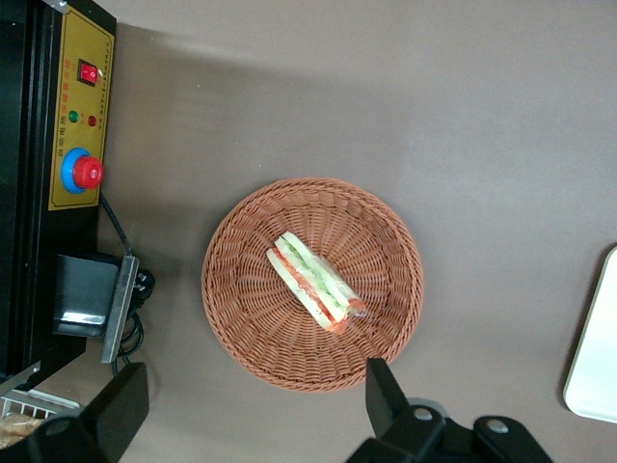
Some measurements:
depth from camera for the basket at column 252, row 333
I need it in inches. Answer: about 21.4 in
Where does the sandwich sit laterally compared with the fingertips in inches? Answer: right by 0.8 in
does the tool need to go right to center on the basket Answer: no
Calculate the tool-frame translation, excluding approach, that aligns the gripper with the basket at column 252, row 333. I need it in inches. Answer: left by 2.8 in and down by 5.9 in
